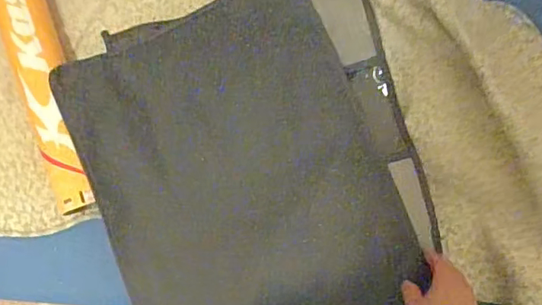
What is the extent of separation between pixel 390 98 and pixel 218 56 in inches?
8.72

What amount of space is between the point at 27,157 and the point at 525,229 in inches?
25.19

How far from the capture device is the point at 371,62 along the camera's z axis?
64.7cm

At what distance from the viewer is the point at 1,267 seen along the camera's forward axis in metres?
0.697

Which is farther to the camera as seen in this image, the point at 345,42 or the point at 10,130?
the point at 10,130

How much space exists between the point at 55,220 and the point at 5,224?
6.8 cm

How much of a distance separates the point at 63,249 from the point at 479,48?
1.899 feet

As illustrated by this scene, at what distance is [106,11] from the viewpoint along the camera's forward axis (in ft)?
2.398

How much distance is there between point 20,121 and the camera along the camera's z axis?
726 mm

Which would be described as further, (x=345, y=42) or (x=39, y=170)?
(x=39, y=170)

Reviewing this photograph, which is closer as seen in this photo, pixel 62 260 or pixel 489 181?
pixel 489 181

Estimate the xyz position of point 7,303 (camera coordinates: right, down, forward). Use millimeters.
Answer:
(-360, 207, 707)

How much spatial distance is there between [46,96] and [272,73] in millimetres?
282

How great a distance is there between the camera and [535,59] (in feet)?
2.051

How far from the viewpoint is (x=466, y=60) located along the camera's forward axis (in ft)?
2.060

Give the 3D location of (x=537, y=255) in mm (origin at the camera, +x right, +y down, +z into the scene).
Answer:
(301, 117, 597)

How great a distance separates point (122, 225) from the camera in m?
0.665

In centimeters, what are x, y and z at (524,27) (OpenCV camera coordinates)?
(30.1, -14.7, 65.0)

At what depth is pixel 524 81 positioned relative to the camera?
61.4 cm

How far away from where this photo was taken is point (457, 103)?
25.20 inches

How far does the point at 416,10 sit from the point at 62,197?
48.4 cm
